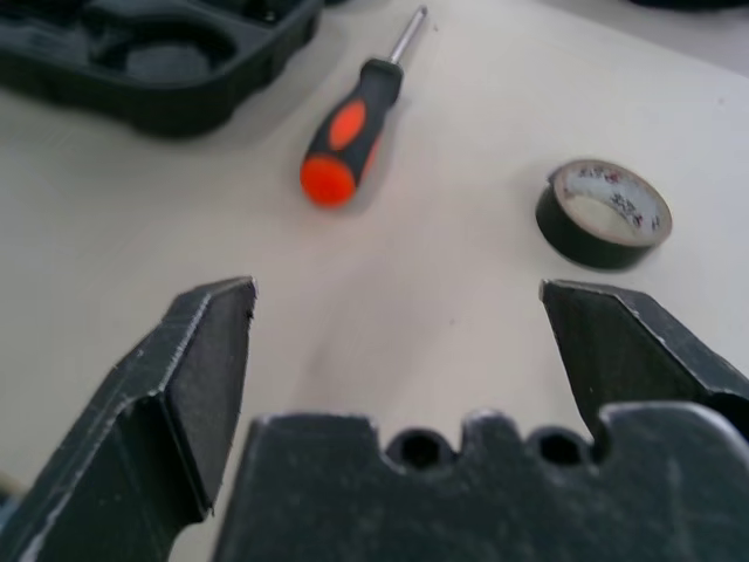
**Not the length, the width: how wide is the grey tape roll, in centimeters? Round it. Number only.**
5

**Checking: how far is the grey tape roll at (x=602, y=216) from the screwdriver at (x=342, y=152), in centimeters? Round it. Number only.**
13

